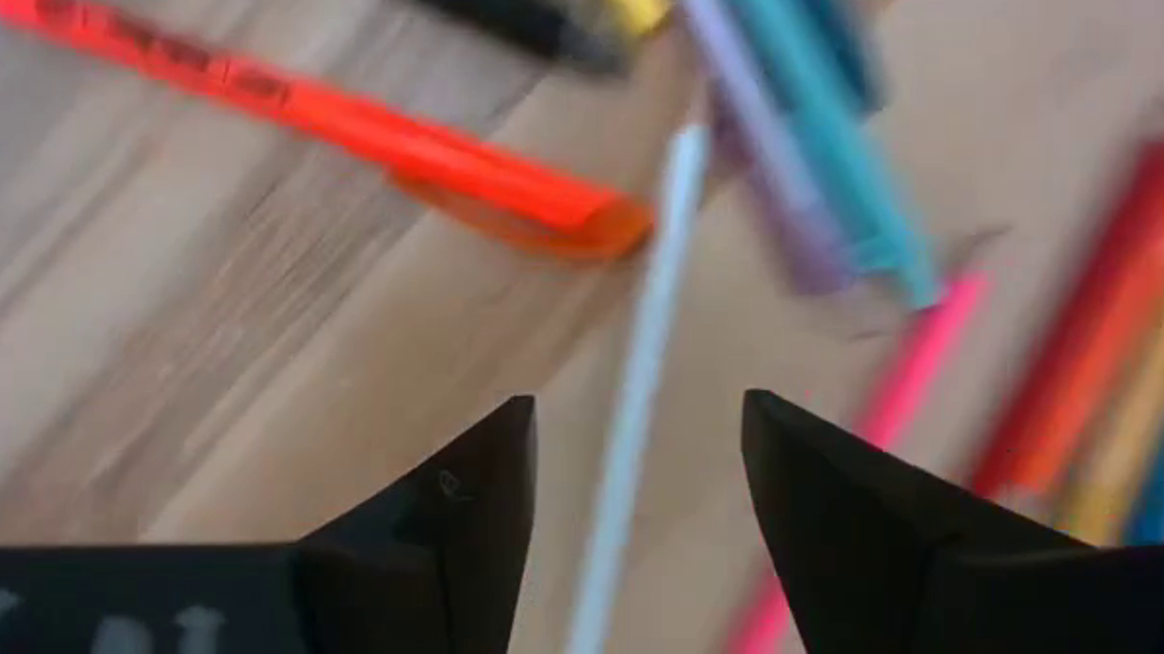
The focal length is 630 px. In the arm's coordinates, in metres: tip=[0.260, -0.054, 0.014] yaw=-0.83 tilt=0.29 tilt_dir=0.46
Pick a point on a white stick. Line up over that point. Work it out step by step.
White stick: at (646, 325)
Where the gripper would land: (616, 391)
Gap right in the image ~ 0.006 m
Gap up in the image ~ 0.013 m
Image right, in the arm's axes = (cos(yaw), sin(yaw)) = (cos(-0.83), sin(-0.83)) = (0.675, -0.738)
Image up, in the arm's axes = (-sin(yaw), cos(yaw)) = (0.738, 0.675)
Move = gap right * image right + gap up * image up = 0.006 * (0.675, -0.738) + 0.013 * (0.738, 0.675) = (0.014, 0.004) m
New position = tip + move = (0.260, -0.054) + (0.014, 0.004) = (0.274, -0.050) m
Distance to move = sqrt(0.014**2 + 0.004**2) = 0.015 m
Lined up to begin with (within 0.02 m)? 0.015 < 0.02, so yes
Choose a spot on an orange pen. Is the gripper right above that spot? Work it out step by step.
Orange pen: at (321, 111)
Where the gripper would land: (616, 391)
Gap right in the image ~ -0.058 m
Gap up in the image ~ 0.056 m
Image right, in the arm's axes = (cos(yaw), sin(yaw)) = (cos(-0.83), sin(-0.83)) = (0.675, -0.738)
Image up, in the arm's axes = (-sin(yaw), cos(yaw)) = (0.738, 0.675)
Move = gap right * image right + gap up * image up = -0.058 * (0.675, -0.738) + 0.056 * (0.738, 0.675) = (0.002, 0.081) m
New position = tip + move = (0.260, -0.054) + (0.002, 0.081) = (0.262, 0.027) m
Distance to move = sqrt(0.002**2 + 0.081**2) = 0.081 m
Lined up (within 0.02 m)? 0.081 >= 0.02, so no
